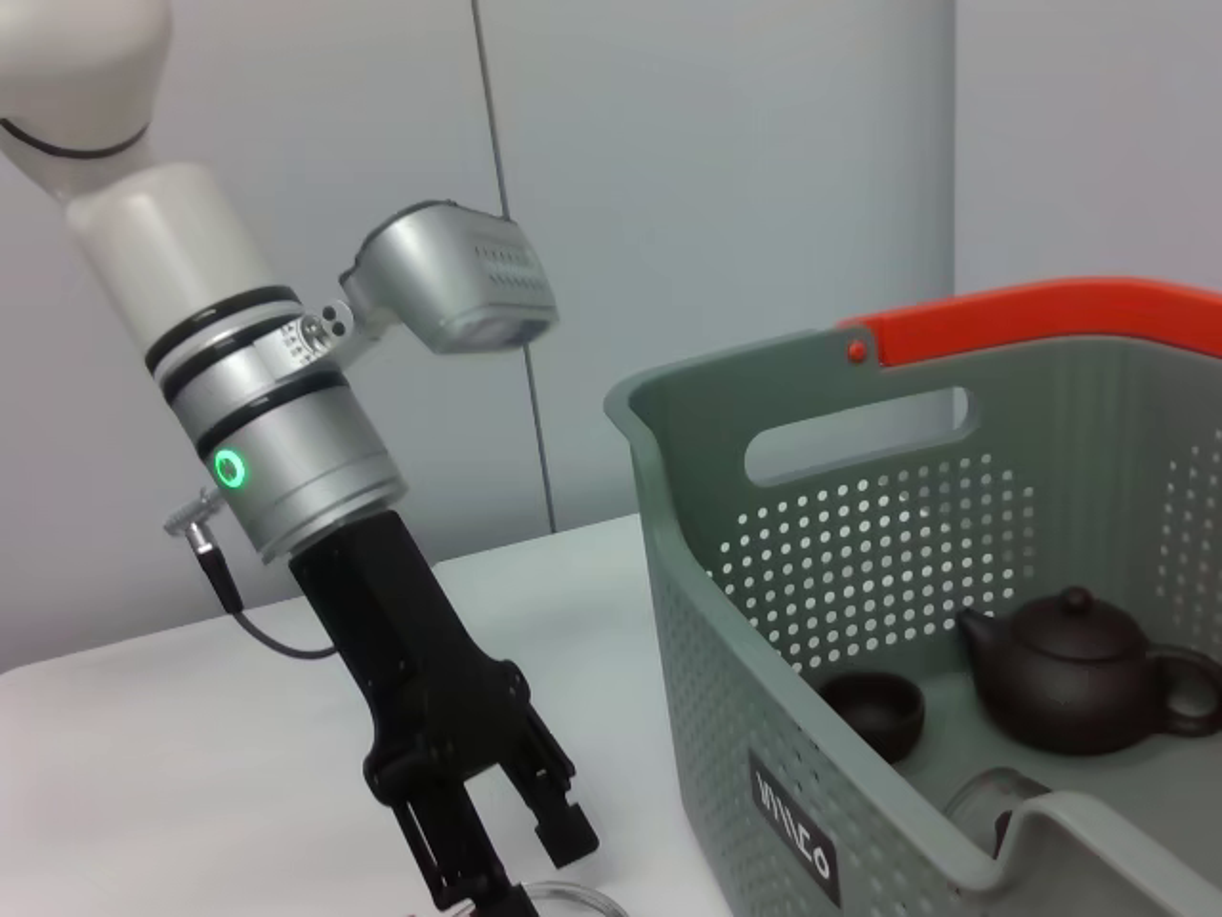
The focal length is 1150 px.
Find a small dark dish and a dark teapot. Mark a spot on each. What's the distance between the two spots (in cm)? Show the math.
Small dark dish: pixel (881, 705), depth ≈ 52.8 cm
Dark teapot: pixel (1072, 677), depth ≈ 49.5 cm
Gap in the image plane ≈ 7.6 cm
Depth gap = 52.8 - 49.5 = 3.3 cm
Straight-line distance = √(gap in the image plane² + depth gap²) = √(7.6² + 3.3²) = 8.3 cm
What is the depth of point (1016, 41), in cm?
69.2
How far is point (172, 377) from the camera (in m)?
0.399
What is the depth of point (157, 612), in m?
0.749
